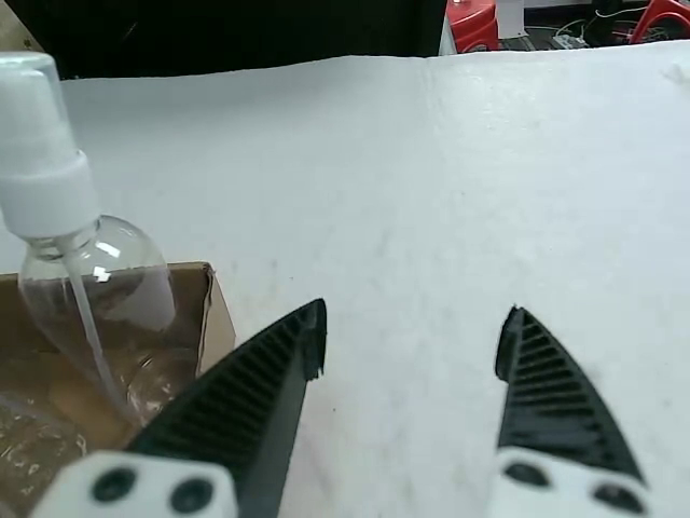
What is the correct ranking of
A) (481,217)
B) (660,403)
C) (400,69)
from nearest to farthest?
(660,403) → (481,217) → (400,69)

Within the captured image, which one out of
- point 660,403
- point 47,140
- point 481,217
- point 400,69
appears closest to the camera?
point 47,140

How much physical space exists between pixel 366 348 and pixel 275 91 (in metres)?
0.27

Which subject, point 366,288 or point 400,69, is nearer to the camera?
point 366,288

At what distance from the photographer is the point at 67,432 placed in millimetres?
208

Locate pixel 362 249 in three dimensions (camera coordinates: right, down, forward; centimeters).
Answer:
(0.5, -0.6, 28.2)

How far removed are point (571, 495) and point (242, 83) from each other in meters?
0.42

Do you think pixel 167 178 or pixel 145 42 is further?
pixel 145 42

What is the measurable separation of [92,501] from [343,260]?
21.5 centimetres

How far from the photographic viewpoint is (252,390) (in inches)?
3.89

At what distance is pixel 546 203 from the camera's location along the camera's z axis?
307mm

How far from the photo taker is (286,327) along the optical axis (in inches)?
4.88

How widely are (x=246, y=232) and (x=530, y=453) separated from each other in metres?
0.24

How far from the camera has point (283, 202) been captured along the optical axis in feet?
1.03

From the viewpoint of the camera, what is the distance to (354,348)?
0.774 ft

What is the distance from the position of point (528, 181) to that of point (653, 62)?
230 mm

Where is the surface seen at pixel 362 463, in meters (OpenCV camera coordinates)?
(0.003, 0.083, 0.198)

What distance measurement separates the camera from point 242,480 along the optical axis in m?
0.08

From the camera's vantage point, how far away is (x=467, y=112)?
38.5 cm

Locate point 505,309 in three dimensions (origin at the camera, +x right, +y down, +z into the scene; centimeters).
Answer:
(7.7, 2.6, 25.0)

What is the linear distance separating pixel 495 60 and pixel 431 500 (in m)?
0.39

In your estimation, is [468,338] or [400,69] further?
[400,69]

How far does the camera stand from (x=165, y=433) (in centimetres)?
8.4
